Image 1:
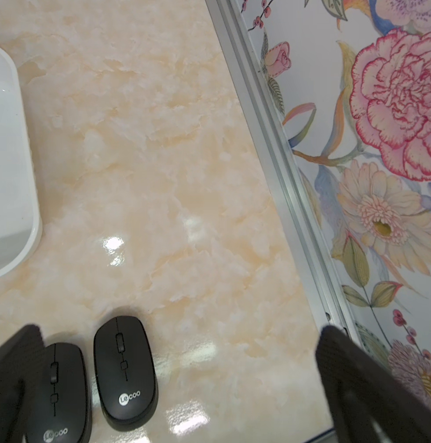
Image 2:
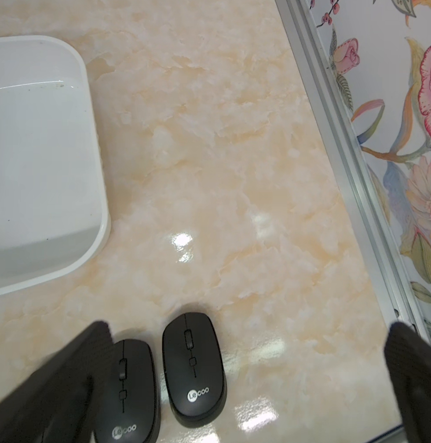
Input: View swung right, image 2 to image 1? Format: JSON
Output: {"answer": "yes"}
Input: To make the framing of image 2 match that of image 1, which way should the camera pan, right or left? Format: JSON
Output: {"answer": "right"}
